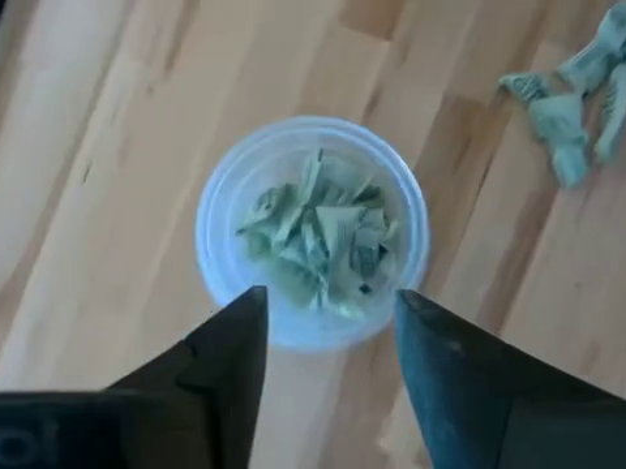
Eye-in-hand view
depth at the cup at pixel 312,232 - 200mm
depth at point 608,272 - 264mm
depth at point 596,349 - 262mm
depth at point 175,78 - 292mm
depth at point 457,302 - 270mm
